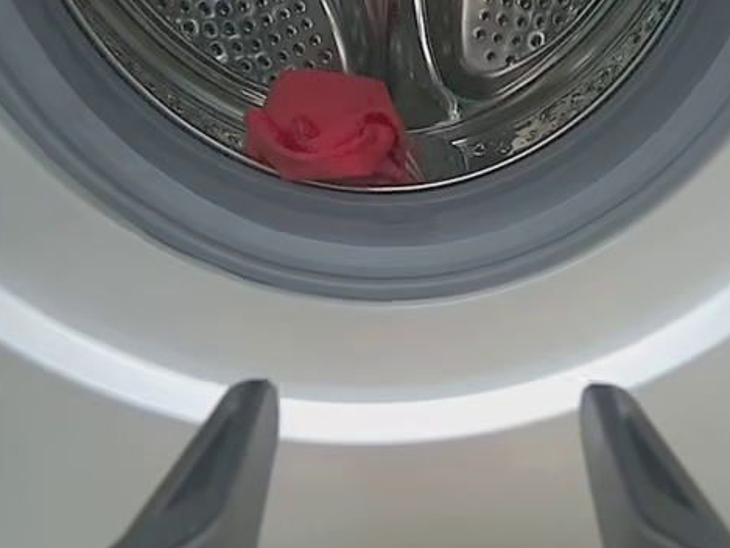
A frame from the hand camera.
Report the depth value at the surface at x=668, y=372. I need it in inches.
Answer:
Around 13.6 in.
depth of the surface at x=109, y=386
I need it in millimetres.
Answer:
It's about 347 mm away.
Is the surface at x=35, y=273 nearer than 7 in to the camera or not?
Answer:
no
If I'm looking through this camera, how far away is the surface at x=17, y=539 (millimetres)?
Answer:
The camera is 403 mm from the surface at x=17, y=539.
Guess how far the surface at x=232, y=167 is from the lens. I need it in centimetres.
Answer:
It's 34.5 cm away.
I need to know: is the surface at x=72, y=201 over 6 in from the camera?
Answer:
yes
